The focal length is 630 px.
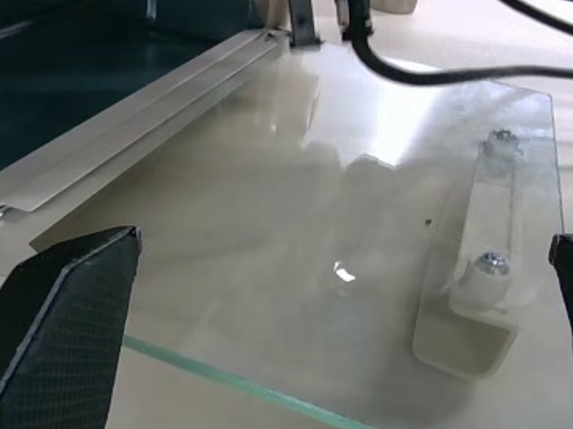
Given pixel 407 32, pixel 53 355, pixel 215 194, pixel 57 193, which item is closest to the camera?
pixel 53 355

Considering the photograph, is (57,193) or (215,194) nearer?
(57,193)

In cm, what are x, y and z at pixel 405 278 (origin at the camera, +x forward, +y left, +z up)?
(22.0, -4.2, -2.3)

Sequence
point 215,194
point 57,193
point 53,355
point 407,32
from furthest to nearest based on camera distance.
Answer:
point 407,32, point 215,194, point 57,193, point 53,355

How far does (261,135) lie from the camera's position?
0.31 metres

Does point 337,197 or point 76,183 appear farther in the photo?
point 337,197

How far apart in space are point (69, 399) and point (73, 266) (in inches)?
0.62

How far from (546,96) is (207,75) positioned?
23.7 cm

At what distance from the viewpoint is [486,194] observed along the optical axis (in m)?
0.27

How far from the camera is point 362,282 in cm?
21.8

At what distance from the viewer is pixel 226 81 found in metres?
0.25

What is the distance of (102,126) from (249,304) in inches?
3.03

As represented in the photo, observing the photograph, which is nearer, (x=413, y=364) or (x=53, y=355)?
(x=53, y=355)

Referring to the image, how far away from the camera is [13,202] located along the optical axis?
16.9 centimetres

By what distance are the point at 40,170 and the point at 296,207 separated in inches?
4.10

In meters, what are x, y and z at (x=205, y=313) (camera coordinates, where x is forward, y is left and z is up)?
(0.199, 0.025, -0.031)

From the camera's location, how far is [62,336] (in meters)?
0.07

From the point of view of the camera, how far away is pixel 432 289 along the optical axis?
0.22 m

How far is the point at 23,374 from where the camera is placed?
64 millimetres

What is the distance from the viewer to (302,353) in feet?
0.62

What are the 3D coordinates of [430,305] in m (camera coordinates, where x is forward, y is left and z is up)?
(0.209, -0.049, -0.031)
